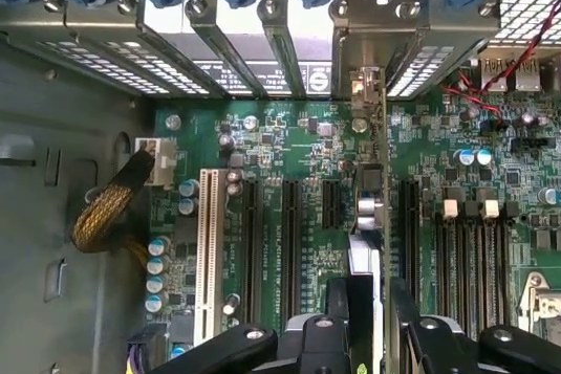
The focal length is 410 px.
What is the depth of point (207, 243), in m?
0.21
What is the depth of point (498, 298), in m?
0.21
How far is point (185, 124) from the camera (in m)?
0.23
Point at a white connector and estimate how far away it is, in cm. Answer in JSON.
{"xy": [162, 148], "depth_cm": 20.4}
